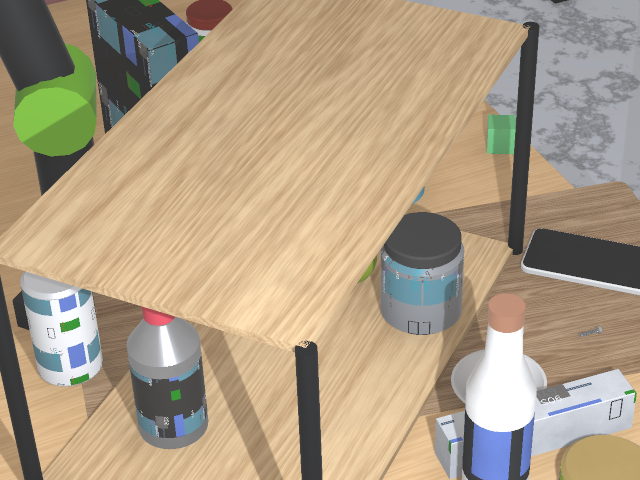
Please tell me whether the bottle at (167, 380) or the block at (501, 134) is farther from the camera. the block
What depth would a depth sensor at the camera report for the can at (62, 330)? 141 cm
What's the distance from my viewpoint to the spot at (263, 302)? 112 cm
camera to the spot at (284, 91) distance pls 136 cm
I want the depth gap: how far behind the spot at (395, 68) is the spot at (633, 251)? 21 cm
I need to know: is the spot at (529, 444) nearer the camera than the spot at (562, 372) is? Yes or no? yes
